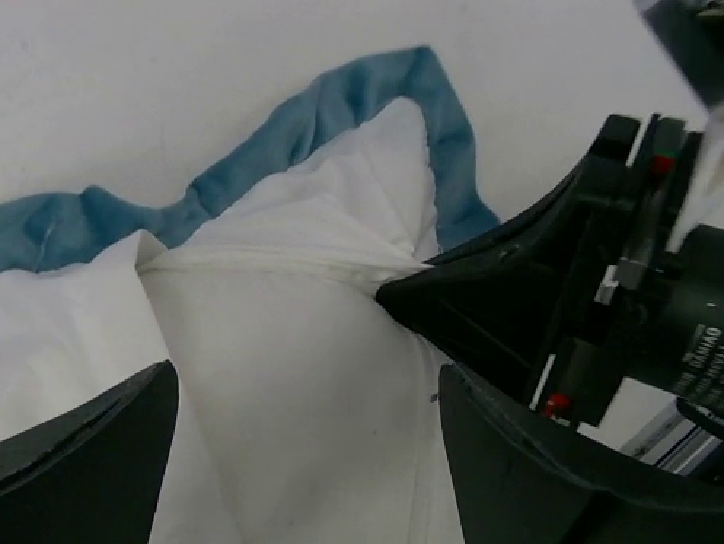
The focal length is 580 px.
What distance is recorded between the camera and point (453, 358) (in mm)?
242

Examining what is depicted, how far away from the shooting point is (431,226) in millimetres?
299

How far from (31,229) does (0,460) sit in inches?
9.38

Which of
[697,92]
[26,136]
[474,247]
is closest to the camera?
[697,92]

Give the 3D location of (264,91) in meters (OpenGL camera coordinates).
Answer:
(-0.071, 0.131, -0.424)

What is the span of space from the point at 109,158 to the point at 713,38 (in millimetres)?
357

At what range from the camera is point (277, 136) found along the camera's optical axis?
339 millimetres

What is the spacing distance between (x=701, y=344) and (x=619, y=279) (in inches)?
1.30

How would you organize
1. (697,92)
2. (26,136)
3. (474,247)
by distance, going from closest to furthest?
(697,92), (474,247), (26,136)

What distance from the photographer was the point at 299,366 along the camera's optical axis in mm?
241

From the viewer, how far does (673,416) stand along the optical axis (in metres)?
0.449

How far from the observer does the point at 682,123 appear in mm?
182

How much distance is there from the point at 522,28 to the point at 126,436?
0.476 meters

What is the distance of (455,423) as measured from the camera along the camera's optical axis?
133 mm

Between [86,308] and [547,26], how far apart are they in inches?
17.02

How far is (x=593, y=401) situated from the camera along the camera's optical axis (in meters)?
0.194

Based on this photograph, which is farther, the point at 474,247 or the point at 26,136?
the point at 26,136

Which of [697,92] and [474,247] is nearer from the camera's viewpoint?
[697,92]

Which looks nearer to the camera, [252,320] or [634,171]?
[634,171]

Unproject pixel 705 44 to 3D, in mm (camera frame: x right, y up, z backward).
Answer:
(77, 51, -135)

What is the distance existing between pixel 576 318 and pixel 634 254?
0.031 m

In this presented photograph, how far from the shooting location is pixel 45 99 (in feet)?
1.265

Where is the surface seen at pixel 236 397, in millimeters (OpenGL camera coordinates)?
(-51, -51, -231)
